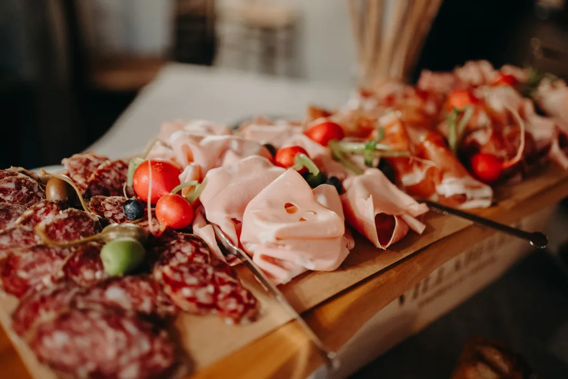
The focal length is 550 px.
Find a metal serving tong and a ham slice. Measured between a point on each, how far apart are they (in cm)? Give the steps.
Metal serving tong: at (277, 294), depth ≈ 31.1 cm
Ham slice: at (294, 228), depth ≈ 31.9 cm
Offset in the image plane ≈ 3.8 cm
Depth offset = 31.9 - 31.1 = 0.8 cm
Total distance = √(offset in the image plane² + depth offset²) = √(3.8² + 0.8²) = 3.9 cm
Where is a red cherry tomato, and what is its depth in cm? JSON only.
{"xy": [158, 180], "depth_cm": 35.5}
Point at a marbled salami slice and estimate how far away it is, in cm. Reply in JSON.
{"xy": [129, 297], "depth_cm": 28.8}
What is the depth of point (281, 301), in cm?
30.9
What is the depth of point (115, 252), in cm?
29.8
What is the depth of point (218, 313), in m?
0.299
